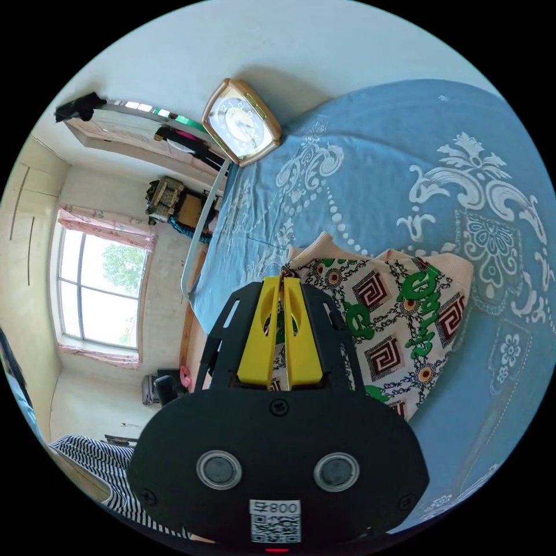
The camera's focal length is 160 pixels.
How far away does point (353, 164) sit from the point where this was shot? Estimated at 11.0 inches.
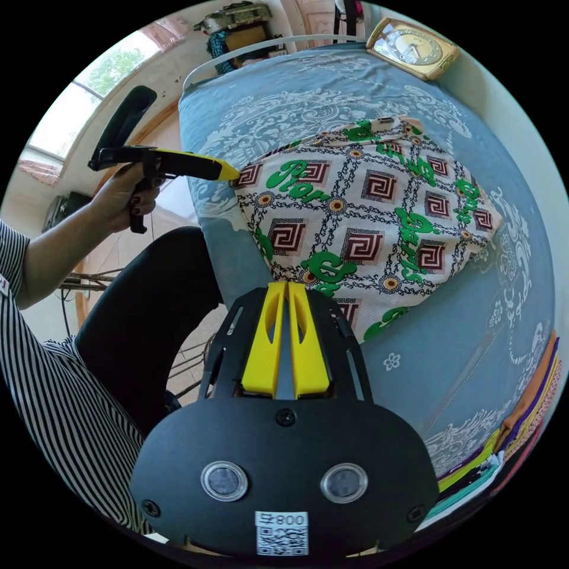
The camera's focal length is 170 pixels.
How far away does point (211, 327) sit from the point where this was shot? Estimated at 39.6 inches.
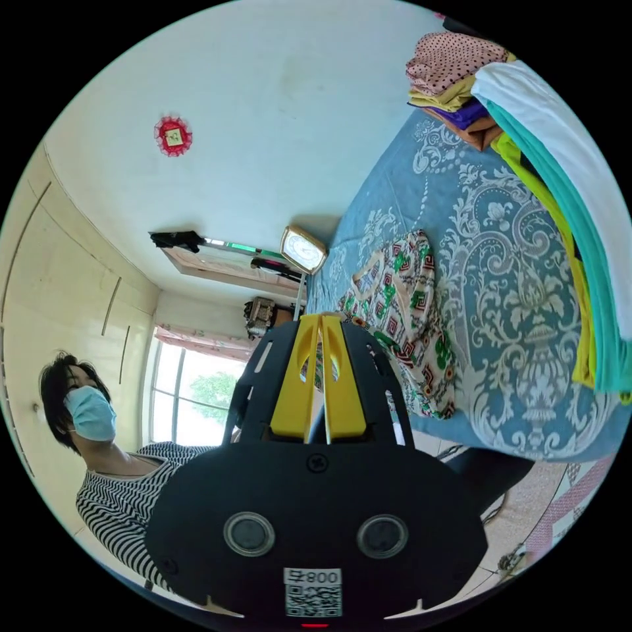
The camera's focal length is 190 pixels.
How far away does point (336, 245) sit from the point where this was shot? Estimated at 49.6 inches.
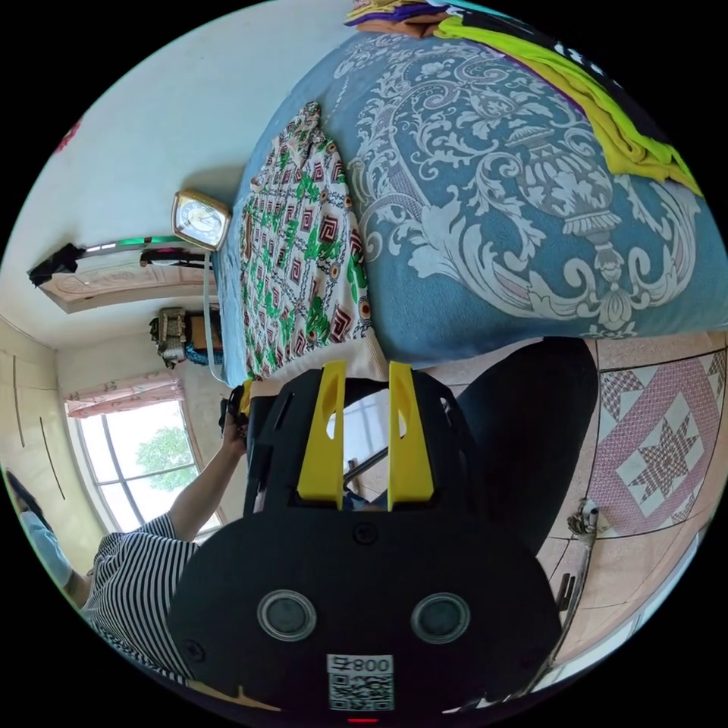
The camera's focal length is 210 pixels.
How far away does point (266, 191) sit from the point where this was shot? Estimated at 19.4 inches.
